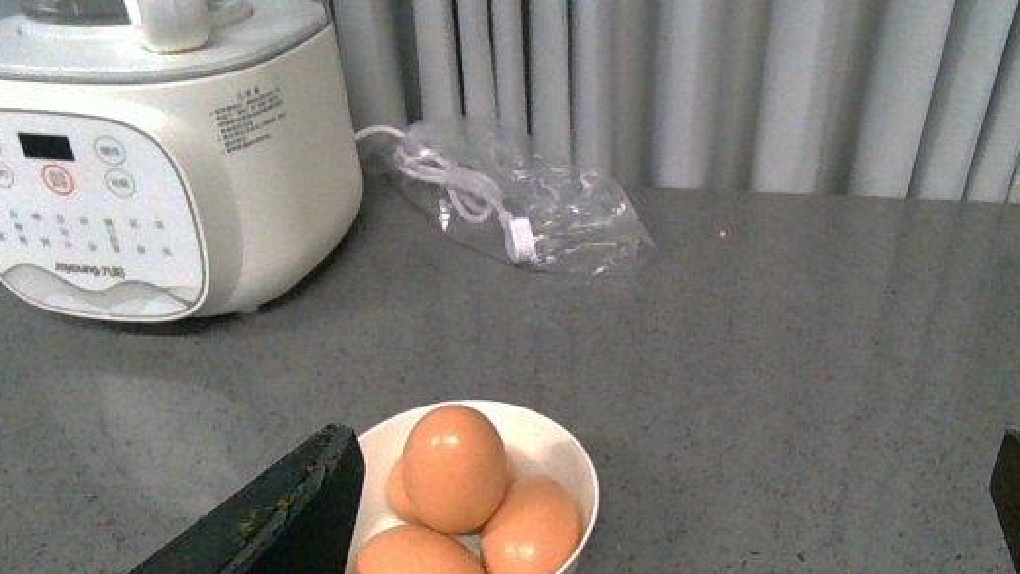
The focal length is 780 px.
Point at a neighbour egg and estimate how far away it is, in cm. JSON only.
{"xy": [453, 451], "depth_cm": 30.7}
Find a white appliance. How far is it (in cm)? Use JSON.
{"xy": [165, 163], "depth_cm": 42.0}
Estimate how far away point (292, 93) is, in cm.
48.4
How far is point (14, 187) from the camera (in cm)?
43.8
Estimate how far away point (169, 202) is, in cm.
43.2
